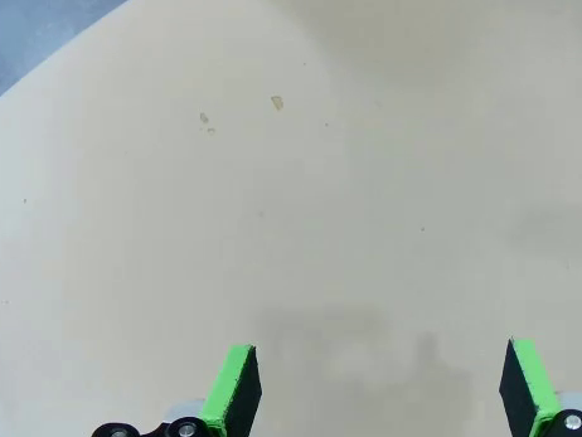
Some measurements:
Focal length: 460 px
When pixel <203, 22> and pixel <490, 290> are compared by camera distance, the farther is pixel <203, 22>.
When pixel <279, 79> and pixel <421, 354> are compared by camera distance, the farther is pixel <279, 79>.
The scene depth at pixel <199, 76> is 0.34 m.
